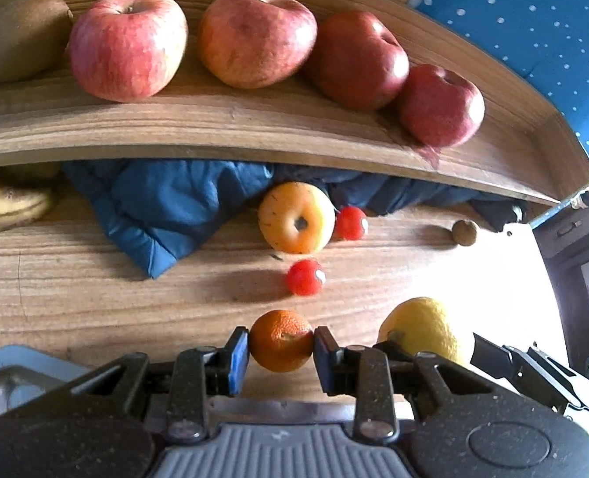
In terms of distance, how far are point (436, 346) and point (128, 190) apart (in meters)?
0.18

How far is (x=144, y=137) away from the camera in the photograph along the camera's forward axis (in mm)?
142

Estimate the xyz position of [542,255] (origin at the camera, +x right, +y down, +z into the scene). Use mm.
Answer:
(1623, 78, 1661)

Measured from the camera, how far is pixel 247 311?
191 millimetres

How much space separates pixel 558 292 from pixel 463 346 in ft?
7.12

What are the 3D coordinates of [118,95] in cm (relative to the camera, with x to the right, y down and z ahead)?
(-8.3, -7.0, 12.8)

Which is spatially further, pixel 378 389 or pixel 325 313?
pixel 325 313

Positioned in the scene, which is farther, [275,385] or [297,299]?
[297,299]

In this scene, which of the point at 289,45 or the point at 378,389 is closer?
the point at 378,389

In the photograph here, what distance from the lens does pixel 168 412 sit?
62mm

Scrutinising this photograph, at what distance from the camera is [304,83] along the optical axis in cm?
19.7

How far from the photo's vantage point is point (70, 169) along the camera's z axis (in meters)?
0.16

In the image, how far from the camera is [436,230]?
0.29 metres

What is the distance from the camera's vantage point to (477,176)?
239 mm

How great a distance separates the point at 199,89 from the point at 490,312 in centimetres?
30.9

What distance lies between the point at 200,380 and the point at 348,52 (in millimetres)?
181

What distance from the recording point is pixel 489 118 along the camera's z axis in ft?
0.98

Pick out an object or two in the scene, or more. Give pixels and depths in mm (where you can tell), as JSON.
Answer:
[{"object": "wooden table", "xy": [58, 285], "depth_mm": 153}, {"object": "metal tray", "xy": [10, 384]}, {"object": "wooden shelf", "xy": [190, 127], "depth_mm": 154}, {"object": "yellow-orange apple", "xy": [297, 223], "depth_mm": 192}, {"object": "small brown nut-like fruit", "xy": [465, 231], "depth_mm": 277}, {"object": "blue padded cloth", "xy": [163, 202], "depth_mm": 167}]
